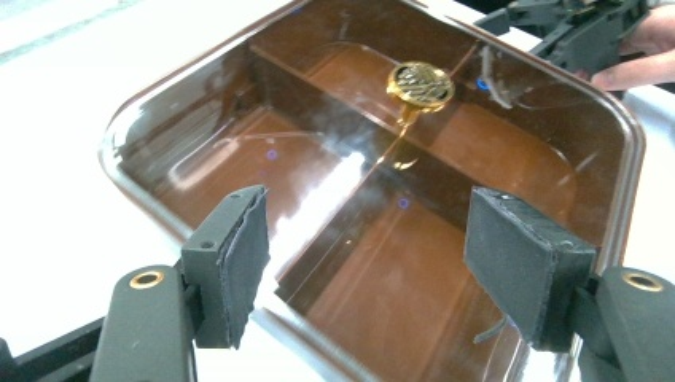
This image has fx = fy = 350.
Give the pixel coordinates of the box.

(241, 152)

What's the distance to the spot at (411, 93) from the camera position? I need it in millimeters. Reply in plain English.

I'd estimate 172 mm.

